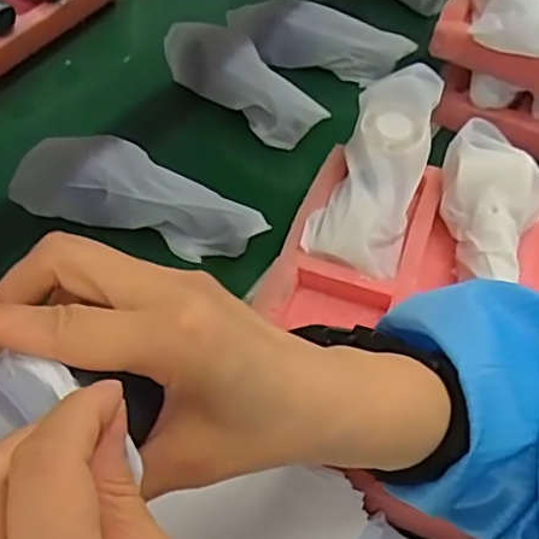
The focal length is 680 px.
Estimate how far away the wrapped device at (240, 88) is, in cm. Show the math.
Edges: (169, 27), (312, 127)
Physical span ≈ 17.4 cm
Apparent span = √((312 − 169)² + (127 − 27)²) = 174 px
Depth = focal length × physical span ÷ apparent span = 680 × 17.4 ÷ 174 = 68.0 cm
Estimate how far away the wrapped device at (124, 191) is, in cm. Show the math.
Edges: (23, 156), (267, 230)
Physical span ≈ 20.9 cm
Apparent span = √((267 − 23)² + (230 − 156)²) = 255 px
Depth = focal length × physical span ÷ apparent span = 680 × 20.9 ÷ 255 = 55.7 cm
